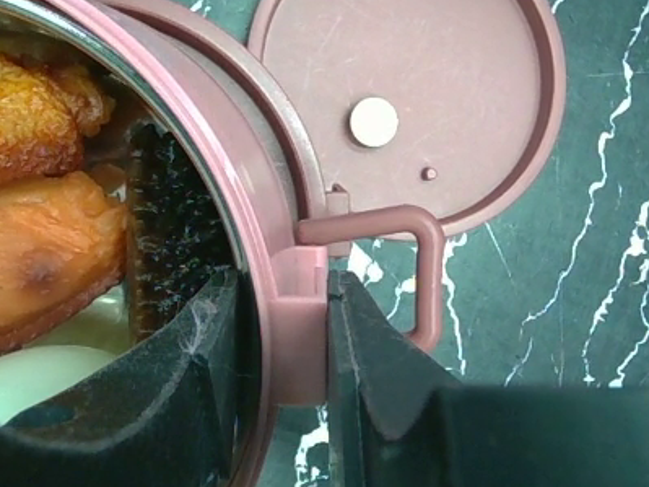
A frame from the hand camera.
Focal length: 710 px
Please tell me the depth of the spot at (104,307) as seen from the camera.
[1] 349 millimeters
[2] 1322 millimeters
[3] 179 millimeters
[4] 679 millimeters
3
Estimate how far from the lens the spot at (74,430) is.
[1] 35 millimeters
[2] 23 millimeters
1
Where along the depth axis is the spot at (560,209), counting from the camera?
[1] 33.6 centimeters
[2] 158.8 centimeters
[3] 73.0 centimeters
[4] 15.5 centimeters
1
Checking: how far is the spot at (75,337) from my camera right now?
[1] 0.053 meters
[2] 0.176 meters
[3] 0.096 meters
2
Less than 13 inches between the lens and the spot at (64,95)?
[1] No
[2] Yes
2
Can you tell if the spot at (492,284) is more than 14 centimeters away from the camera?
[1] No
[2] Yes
2
